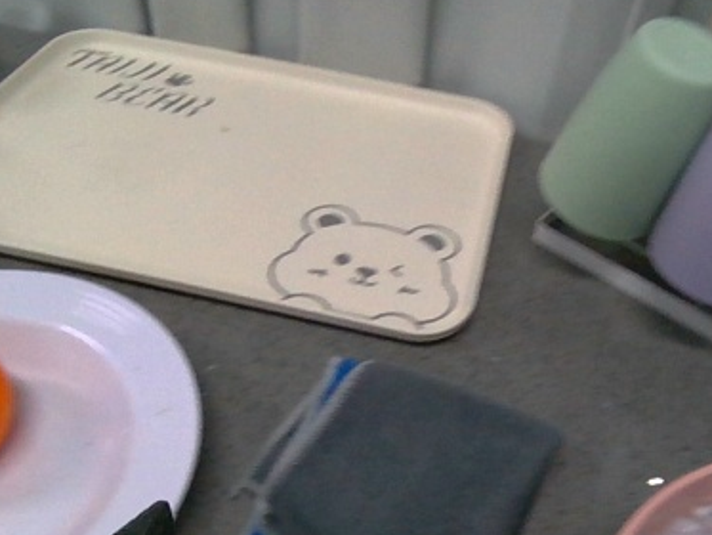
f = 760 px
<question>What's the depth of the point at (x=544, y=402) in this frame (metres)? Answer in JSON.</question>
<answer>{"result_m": 0.417}</answer>
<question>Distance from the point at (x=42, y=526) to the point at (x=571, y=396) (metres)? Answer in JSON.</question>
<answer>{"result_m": 0.281}</answer>
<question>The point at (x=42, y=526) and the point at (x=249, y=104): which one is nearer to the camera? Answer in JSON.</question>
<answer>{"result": "point at (x=42, y=526)"}</answer>
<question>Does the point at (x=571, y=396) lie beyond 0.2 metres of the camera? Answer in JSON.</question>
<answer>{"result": true}</answer>
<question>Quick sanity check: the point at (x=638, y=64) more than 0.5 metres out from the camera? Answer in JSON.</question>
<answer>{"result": false}</answer>
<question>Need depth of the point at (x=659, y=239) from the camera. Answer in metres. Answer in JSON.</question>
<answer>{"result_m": 0.425}</answer>
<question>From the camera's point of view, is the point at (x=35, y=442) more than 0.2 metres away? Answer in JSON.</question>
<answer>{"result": true}</answer>
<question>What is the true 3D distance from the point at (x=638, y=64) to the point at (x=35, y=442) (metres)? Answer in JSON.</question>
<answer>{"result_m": 0.360}</answer>
